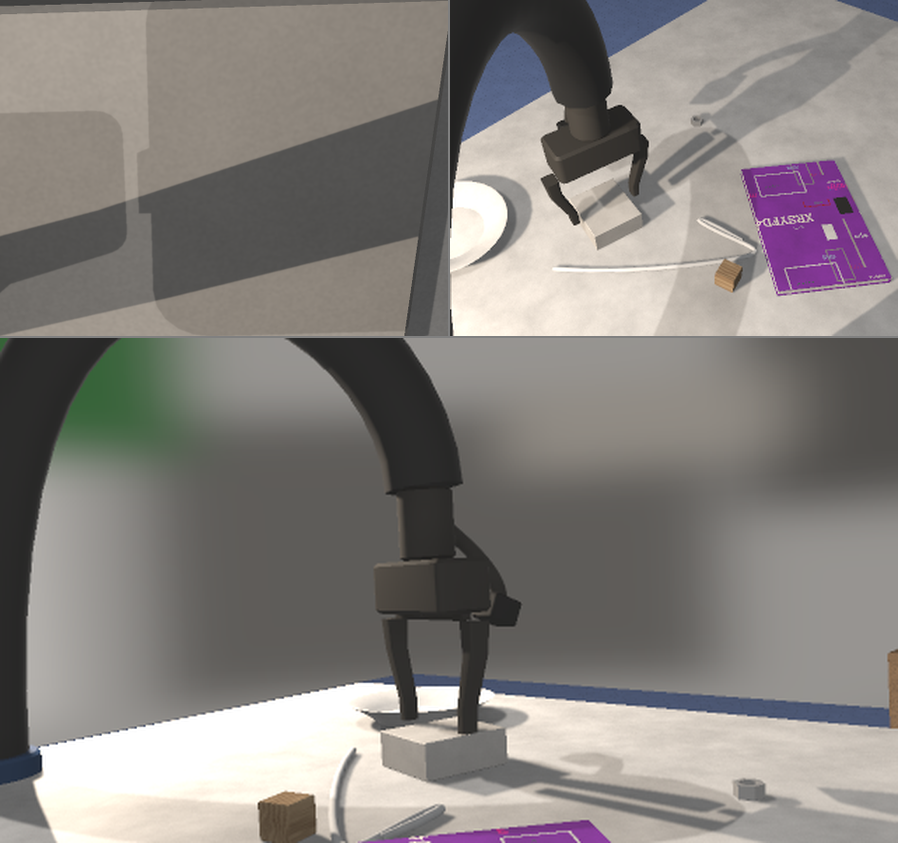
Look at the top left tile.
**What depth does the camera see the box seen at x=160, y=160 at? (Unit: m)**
0.093 meters.

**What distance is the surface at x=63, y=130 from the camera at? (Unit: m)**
0.090 meters.

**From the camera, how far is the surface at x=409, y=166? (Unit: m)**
0.097 meters.

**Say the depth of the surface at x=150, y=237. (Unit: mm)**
98 millimeters.

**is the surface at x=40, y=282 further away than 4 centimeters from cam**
Yes.

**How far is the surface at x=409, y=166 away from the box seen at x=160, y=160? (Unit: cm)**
3.3 centimeters.

